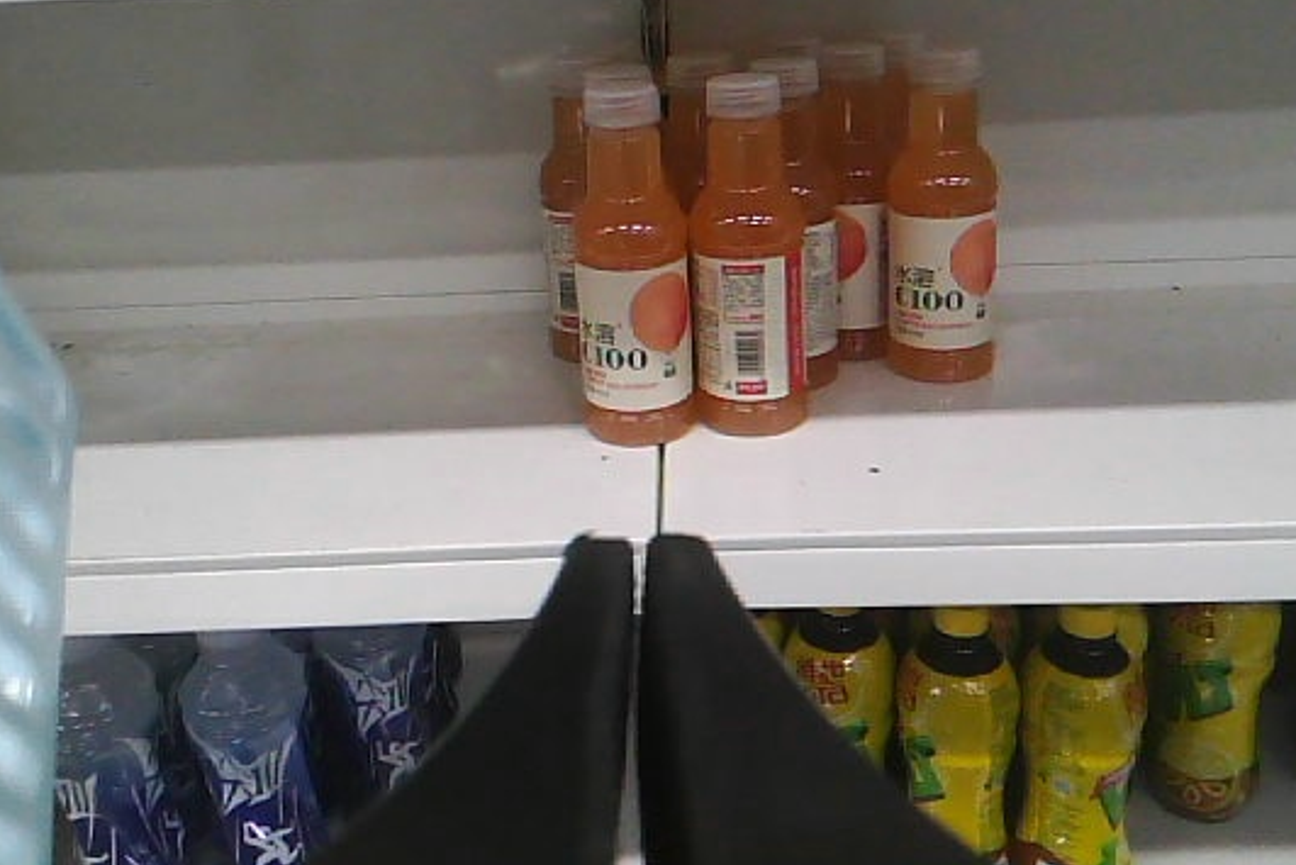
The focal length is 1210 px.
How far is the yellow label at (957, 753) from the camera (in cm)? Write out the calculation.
True size ≈ 5.8 cm
Edge pixels: (903, 748), (1010, 759)
Size in the image = √((1010 − 903)² + (759 − 748)²) = 108 px
Distance from the camera = focal length × true size ÷ size in the image = 1210 × 5.8 ÷ 108 = 65.0 cm
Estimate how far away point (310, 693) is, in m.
0.75
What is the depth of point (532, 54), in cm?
83.4
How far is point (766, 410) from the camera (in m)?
0.67
